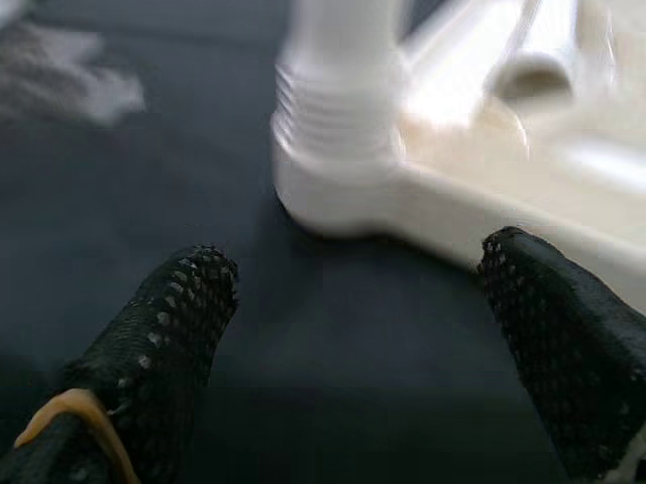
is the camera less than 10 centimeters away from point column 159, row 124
No

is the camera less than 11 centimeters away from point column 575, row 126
No

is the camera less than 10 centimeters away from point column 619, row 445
Yes

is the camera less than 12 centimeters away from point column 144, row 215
No

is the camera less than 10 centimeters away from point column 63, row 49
No

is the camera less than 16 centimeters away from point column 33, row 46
No

